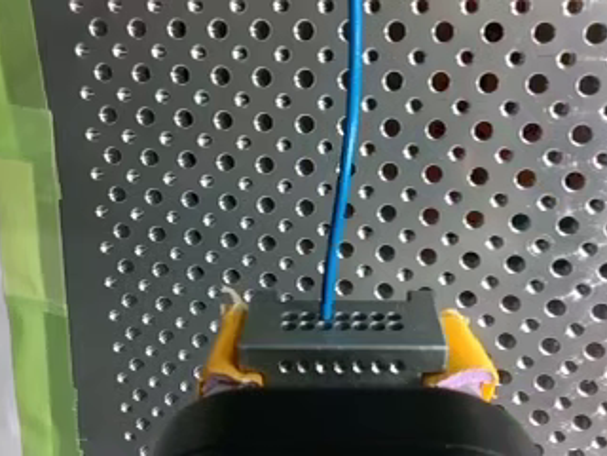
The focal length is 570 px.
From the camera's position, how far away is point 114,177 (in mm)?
300

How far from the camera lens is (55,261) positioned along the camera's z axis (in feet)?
1.068

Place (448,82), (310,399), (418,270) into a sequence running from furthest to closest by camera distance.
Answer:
(418,270), (448,82), (310,399)

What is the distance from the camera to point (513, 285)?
26.4 cm

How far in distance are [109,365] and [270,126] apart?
0.173 m

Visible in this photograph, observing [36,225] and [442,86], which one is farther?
[36,225]

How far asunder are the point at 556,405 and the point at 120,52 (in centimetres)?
27.4

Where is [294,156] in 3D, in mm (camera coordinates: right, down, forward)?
(-4, -34, 273)

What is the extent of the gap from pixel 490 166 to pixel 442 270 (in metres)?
0.054

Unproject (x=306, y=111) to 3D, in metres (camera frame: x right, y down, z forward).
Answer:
(0.001, -0.054, 0.265)

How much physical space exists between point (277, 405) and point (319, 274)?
8.19 inches

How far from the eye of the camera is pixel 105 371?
0.341 metres

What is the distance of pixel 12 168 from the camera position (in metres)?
0.314

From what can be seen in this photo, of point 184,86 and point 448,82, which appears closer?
point 448,82

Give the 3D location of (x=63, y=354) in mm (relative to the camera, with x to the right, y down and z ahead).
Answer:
(-141, 75, 345)

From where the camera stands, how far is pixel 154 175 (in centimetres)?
29.4

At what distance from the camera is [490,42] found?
9.36 inches

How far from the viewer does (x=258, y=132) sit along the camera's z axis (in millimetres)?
274

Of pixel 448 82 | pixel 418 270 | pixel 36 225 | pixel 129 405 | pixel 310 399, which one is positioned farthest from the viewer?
pixel 129 405

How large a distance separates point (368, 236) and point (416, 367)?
0.173 meters

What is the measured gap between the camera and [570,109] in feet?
0.776

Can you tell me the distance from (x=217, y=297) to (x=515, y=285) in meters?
0.152

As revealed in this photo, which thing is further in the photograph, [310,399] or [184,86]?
[184,86]
